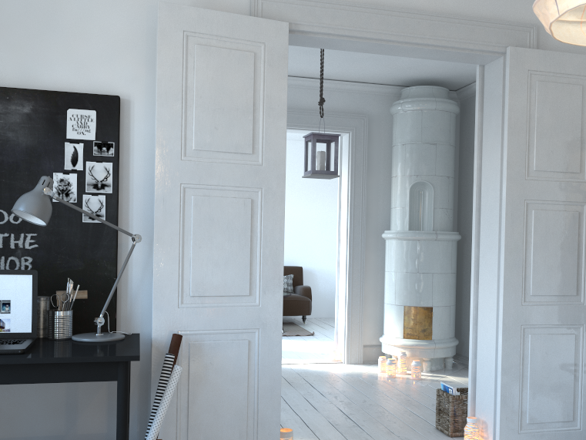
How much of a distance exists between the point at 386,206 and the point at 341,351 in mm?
1547

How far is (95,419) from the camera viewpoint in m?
3.39

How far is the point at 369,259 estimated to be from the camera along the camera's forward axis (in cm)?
691

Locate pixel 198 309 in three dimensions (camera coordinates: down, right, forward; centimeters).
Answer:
(44, -47, 338)

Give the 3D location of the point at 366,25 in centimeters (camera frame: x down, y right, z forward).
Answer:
(-105, 40, 371)

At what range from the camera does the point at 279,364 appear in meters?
3.52

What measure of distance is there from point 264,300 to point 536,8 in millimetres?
2530

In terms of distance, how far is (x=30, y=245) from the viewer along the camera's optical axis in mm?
3298

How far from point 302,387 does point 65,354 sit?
3.25 meters

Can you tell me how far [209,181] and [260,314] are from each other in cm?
72

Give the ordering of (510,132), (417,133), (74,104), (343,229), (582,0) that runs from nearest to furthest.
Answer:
(582,0) < (74,104) < (510,132) < (417,133) < (343,229)

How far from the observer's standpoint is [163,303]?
331 cm

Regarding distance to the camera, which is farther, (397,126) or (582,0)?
(397,126)

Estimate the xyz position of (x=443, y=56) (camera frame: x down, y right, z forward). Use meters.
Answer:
(-0.95, 0.88, 3.99)

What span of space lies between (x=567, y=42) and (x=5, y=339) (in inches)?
100

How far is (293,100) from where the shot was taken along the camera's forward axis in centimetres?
678

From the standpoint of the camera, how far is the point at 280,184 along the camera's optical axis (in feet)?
11.6

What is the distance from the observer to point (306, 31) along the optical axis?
144 inches

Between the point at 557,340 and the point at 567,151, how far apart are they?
3.61 ft

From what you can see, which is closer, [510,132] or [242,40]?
[242,40]

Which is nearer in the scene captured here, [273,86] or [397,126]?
[273,86]

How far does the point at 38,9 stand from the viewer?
339 centimetres

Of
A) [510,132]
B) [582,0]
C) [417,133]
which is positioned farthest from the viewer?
[417,133]
